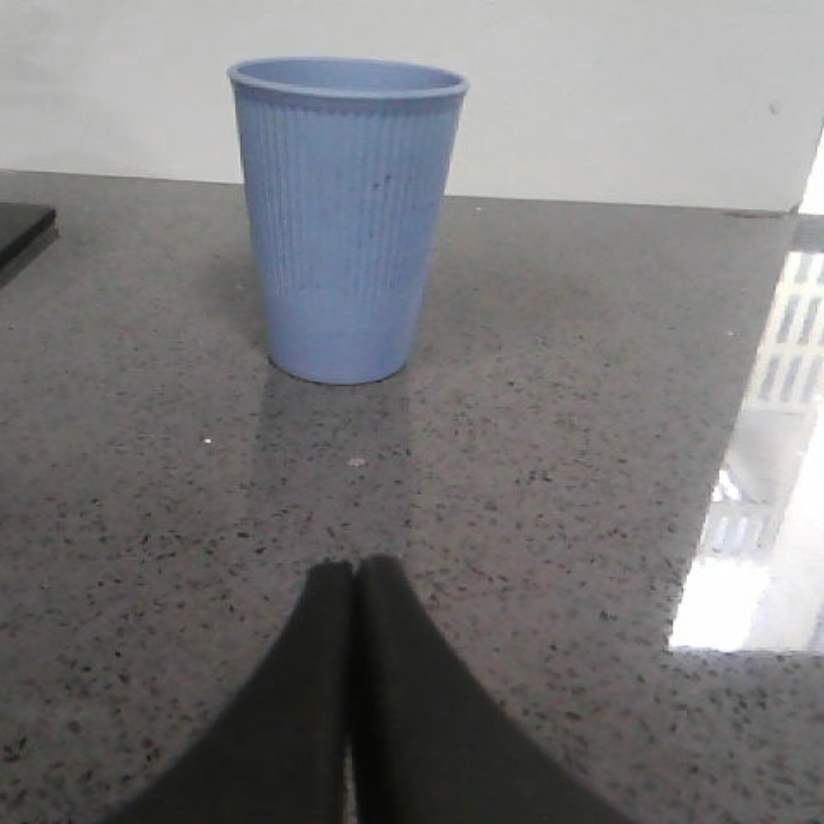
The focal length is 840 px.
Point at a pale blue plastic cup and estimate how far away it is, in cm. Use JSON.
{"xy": [344, 138], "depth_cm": 25.4}
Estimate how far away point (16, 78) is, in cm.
53.1
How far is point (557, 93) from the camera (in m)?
0.54
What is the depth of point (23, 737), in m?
0.18
